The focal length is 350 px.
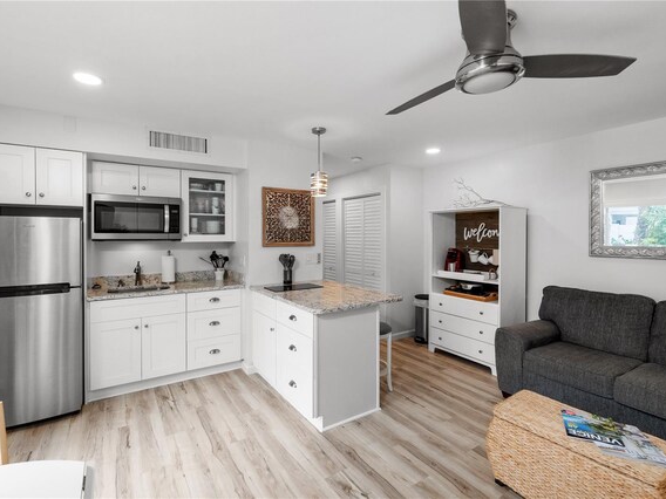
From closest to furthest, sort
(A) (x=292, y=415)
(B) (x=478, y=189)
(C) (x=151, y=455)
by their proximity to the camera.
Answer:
(C) (x=151, y=455), (A) (x=292, y=415), (B) (x=478, y=189)

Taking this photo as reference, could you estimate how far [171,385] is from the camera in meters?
3.34

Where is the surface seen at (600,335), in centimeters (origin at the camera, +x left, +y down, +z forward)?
(-226, 73, 299)

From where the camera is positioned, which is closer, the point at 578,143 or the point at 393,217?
the point at 578,143

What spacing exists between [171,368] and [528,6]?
375 cm

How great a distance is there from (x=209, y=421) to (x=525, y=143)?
407cm

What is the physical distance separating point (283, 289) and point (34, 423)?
7.19 ft

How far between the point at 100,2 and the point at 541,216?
4047 mm

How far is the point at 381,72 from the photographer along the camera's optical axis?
216cm

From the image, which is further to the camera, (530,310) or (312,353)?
(530,310)

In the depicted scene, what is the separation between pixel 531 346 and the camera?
9.97 ft

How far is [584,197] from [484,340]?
1.72 metres

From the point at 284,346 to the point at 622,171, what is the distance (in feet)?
11.1

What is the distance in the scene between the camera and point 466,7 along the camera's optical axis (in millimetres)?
1242

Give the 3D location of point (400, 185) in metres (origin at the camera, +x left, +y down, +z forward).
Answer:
(-0.92, -0.88, 4.81)

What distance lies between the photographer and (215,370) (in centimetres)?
362

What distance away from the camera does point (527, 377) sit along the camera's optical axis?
2953 mm

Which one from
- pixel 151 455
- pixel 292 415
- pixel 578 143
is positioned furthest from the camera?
pixel 578 143

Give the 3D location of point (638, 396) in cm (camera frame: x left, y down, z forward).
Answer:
(-200, 96, 232)

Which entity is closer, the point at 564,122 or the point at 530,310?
the point at 564,122

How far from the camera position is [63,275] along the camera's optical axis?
2.70 meters

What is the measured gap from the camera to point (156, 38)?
1.77 meters

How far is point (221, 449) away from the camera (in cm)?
234
